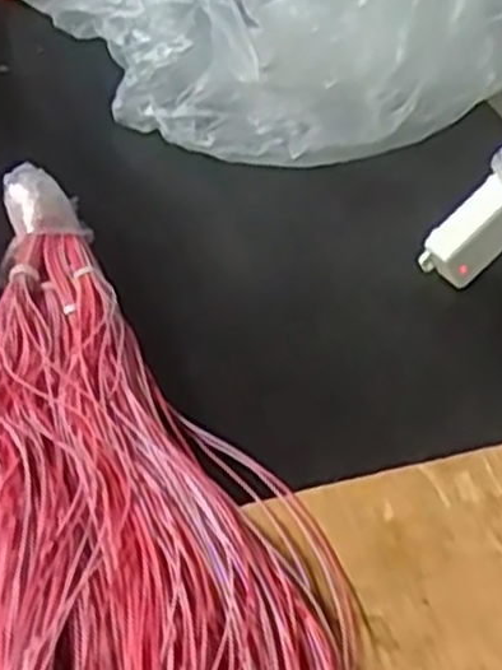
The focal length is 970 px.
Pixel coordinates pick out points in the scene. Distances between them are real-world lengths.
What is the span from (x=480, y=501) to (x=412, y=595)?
0.070 m

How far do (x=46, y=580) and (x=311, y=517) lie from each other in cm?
13.2

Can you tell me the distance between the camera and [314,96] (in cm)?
75.7

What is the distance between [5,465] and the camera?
1.707 ft

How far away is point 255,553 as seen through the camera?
474mm

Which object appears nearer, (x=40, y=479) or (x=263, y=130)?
(x=40, y=479)

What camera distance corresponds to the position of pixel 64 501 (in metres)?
0.483

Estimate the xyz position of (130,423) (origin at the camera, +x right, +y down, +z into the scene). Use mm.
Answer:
(-67, 50, 560)

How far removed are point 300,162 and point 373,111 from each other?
0.073 m

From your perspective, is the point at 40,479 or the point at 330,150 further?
the point at 330,150

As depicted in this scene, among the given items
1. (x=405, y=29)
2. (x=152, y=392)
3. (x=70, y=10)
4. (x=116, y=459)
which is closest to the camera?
(x=116, y=459)

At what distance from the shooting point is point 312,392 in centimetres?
72.6

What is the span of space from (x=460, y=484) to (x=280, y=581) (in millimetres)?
115

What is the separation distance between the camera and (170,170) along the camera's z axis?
79.1 centimetres

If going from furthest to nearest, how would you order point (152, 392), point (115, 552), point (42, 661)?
point (152, 392) → point (115, 552) → point (42, 661)

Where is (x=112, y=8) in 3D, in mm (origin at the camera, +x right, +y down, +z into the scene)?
(-118, -281, 839)

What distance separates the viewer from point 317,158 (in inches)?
31.09

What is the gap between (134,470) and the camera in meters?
0.520

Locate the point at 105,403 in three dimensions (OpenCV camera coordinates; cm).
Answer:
(-8.4, 3.9, 57.6)

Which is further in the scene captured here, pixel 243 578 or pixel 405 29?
pixel 405 29

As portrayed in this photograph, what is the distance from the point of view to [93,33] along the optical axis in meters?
0.902

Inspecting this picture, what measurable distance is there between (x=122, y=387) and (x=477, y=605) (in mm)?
245

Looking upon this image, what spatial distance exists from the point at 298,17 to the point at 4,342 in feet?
1.198
